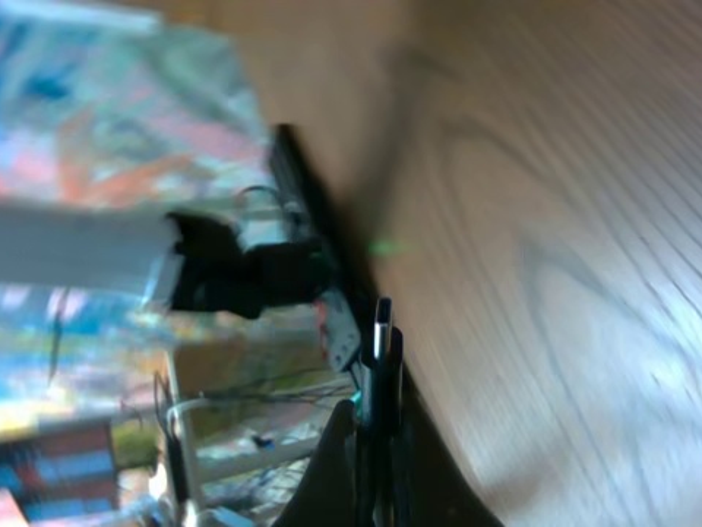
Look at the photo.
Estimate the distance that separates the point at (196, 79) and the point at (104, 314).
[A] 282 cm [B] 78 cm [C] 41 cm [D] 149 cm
B
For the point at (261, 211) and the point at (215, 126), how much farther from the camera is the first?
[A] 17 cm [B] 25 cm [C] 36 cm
B
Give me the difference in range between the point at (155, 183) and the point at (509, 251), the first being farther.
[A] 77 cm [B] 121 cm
A
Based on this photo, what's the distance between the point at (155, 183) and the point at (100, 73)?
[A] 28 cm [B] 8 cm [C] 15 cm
A
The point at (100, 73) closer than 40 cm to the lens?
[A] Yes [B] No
B
